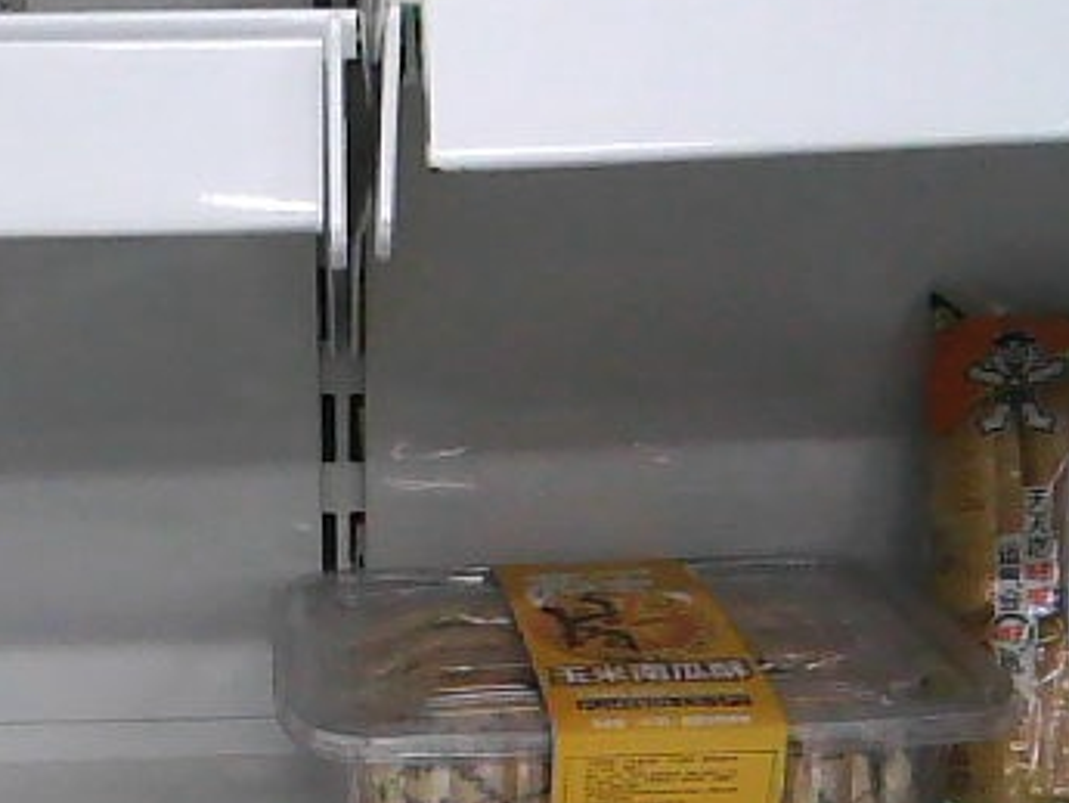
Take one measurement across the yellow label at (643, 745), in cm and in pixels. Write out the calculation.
Physical size ≈ 7.1 cm
Endpoints: (555, 757), (785, 727)
Apparent size = sqrt((785 - 555)^2 + (757 - 727)^2) = 232 px
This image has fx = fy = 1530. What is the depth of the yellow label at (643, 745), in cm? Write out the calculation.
Depth = focal length * physical size / apparent size = 1530 * 7.1 / 232 = 46.8 cm
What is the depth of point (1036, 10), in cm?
21.7
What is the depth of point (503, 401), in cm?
60.5
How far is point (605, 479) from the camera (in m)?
0.617
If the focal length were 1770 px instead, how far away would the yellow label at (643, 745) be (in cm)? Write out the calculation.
Depth = focal length * physical size / apparent size = 1770 * 7.1 / 232 = 54.2 cm
